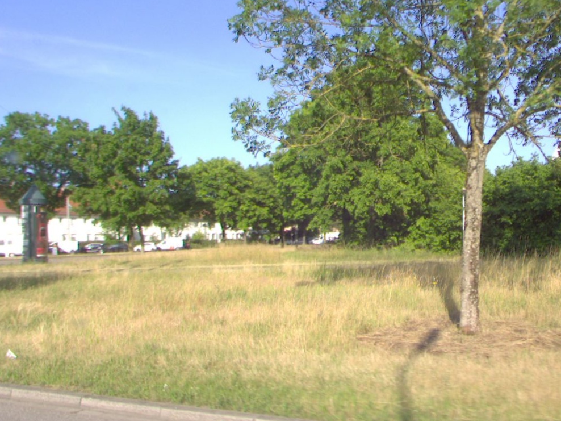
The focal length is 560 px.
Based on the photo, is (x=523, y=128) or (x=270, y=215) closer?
(x=523, y=128)

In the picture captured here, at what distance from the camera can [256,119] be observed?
1116 cm

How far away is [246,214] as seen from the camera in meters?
58.5

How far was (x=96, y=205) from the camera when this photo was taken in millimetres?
44233

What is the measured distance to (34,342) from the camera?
360 inches

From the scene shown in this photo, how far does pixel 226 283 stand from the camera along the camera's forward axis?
18.5 metres

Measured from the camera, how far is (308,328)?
10271 millimetres

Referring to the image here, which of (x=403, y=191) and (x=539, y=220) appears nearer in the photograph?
(x=539, y=220)

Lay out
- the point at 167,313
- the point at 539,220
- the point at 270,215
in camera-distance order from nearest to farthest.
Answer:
the point at 167,313, the point at 539,220, the point at 270,215

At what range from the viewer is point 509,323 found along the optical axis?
32.5 ft

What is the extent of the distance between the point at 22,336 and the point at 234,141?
4764 mm

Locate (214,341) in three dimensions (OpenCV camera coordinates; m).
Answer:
(-1.02, 2.00, 9.01)

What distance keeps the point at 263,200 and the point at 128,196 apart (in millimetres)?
15432

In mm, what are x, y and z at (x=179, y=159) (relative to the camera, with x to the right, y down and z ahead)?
(-8145, -3988, 47943)

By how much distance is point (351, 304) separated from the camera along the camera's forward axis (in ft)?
40.5

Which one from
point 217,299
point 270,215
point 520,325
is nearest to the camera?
point 520,325

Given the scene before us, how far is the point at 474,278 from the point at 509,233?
1945 centimetres

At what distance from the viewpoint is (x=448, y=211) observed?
3151cm

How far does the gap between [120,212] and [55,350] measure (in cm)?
3671

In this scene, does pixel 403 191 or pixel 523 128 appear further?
pixel 403 191

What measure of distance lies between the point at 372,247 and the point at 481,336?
87.7ft

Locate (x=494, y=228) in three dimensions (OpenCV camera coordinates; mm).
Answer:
(10663, 817, 26548)

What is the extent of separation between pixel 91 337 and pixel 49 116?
56732mm
